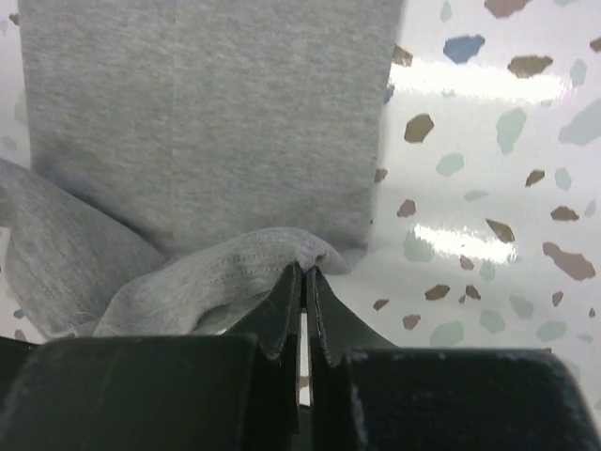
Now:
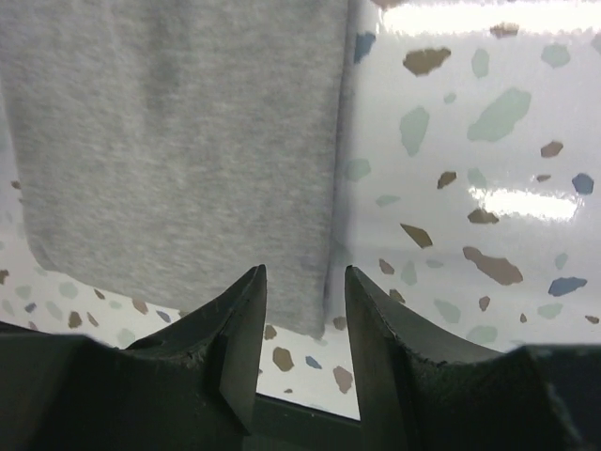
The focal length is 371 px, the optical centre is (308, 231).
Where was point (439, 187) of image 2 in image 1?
[527, 185]
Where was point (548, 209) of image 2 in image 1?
out of view
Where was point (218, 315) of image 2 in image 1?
on the gripper
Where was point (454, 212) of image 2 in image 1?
[539, 209]
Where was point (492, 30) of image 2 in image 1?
[591, 44]
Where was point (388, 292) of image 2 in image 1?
[465, 288]
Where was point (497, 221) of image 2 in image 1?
[577, 218]
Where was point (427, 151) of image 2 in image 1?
[520, 150]
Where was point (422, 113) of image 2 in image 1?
[519, 114]
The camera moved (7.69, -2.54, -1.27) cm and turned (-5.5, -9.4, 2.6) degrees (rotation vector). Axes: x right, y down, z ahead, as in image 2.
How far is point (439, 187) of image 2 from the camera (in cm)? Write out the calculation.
Match in image 1: (527, 185)
Lens distortion: small
With the camera's turn undone = (527, 185) rotated by (5.5, 9.4, -2.6) degrees = (621, 127)
Parallax in x = 621 − 439 = 182 px
Pixels from centre = 621 − 308 = 313 px
Depth = (focal length × move right − pixels from centre × move ahead) / parallax = (371 × 7.69 − 313 × (-1.27)) / 182 = (2852.99 − (-397.51)) / 182 = 3250.5 / 182 = 17.9 cm
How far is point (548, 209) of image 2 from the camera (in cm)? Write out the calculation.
Match in image 1: out of view, so can't triangulate
Depth ≈ 16.5 cm
